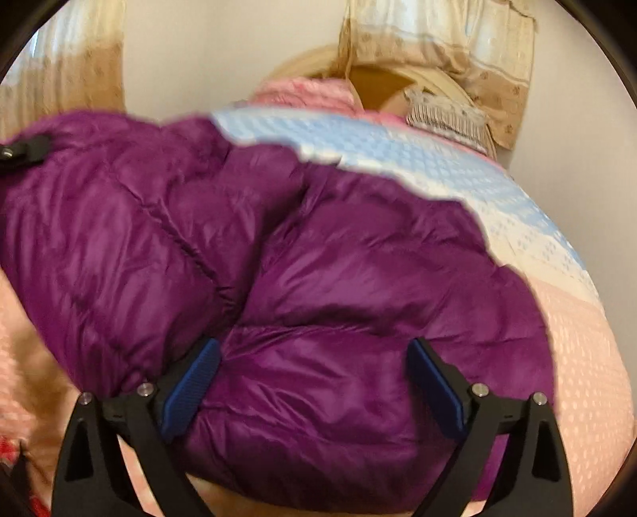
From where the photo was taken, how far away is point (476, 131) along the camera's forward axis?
3.493ft

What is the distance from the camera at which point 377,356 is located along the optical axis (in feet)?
0.33

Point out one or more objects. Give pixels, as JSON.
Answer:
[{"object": "jacket", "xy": [319, 278]}, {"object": "bed", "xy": [589, 358]}]

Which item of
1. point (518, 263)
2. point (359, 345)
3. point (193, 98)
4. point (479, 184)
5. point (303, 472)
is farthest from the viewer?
point (193, 98)

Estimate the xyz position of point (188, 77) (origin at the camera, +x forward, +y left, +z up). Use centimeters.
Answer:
(133.2, 100.2, 158.5)

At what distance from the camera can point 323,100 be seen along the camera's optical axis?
110.3 cm

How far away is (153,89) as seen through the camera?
110.9 cm

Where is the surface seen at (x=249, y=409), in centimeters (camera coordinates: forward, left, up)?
(8.2, 2.4, -5.4)

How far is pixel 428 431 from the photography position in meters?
0.07

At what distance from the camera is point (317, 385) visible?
9.0cm

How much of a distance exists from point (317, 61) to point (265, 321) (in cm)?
191.8

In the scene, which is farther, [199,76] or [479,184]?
[199,76]

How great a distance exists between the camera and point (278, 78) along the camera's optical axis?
143.5 centimetres

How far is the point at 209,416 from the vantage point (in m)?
0.08

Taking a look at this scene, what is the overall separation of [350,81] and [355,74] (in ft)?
0.22

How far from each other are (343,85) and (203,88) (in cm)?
126.2

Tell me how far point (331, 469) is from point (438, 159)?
2.602ft

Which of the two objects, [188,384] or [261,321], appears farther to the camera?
[261,321]
